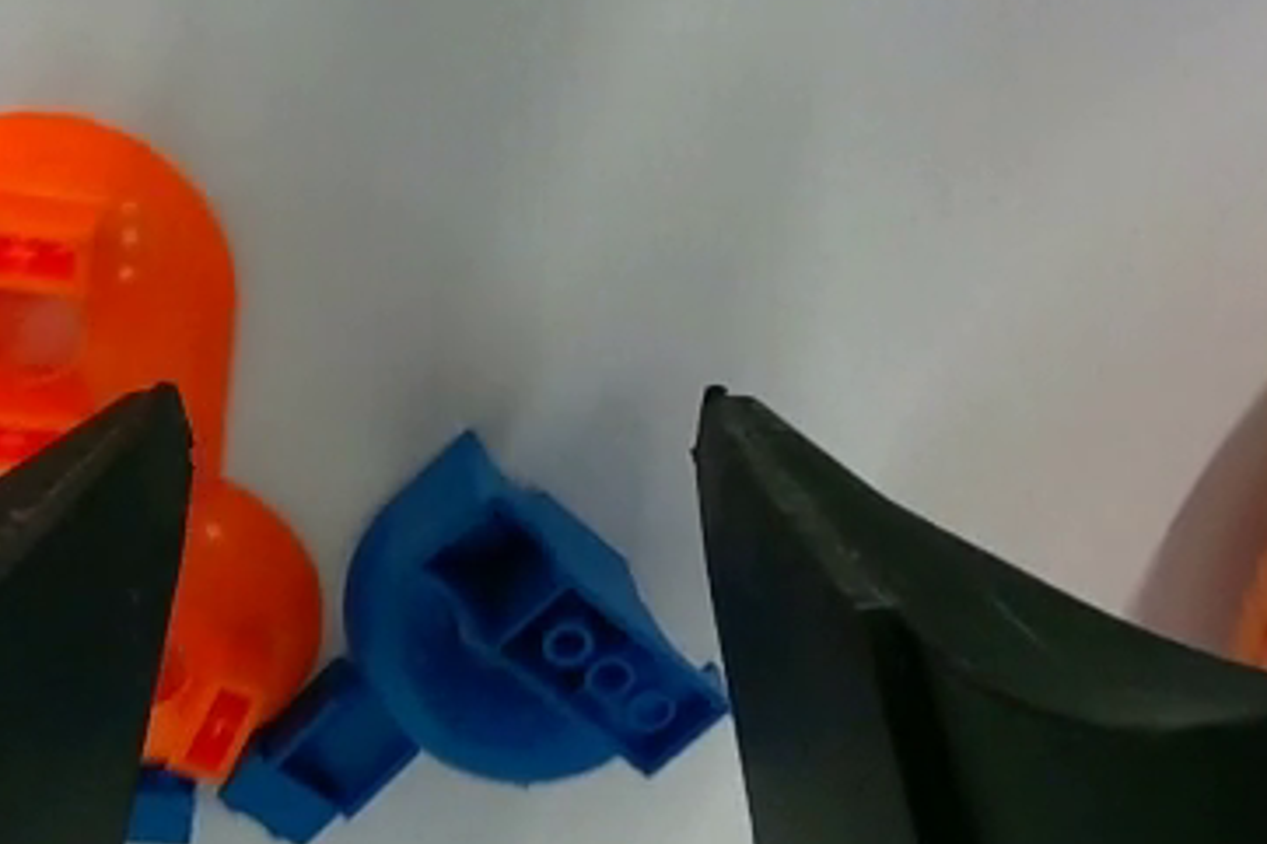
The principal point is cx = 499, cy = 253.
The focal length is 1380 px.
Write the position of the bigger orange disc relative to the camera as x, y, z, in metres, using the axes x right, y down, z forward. (-0.052, 0.002, 0.157)
